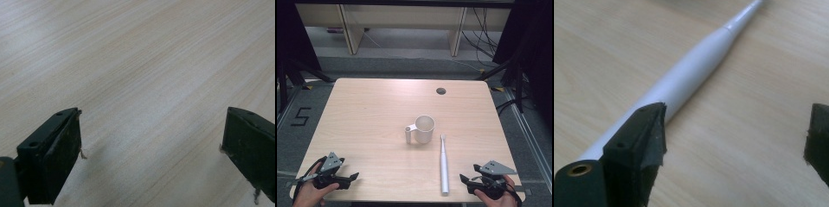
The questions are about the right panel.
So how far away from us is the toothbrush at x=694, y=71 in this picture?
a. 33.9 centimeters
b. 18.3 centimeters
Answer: b. 18.3 centimeters
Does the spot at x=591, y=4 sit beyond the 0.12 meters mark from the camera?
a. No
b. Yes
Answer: b. Yes
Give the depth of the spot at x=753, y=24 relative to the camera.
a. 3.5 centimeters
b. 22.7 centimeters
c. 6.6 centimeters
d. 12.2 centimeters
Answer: b. 22.7 centimeters
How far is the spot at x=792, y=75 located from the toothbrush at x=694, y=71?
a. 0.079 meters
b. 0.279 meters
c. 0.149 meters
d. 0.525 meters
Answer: a. 0.079 meters
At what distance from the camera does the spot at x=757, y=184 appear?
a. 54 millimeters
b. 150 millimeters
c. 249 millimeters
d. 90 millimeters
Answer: b. 150 millimeters
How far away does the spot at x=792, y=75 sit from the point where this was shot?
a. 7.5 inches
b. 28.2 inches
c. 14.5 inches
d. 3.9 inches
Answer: a. 7.5 inches
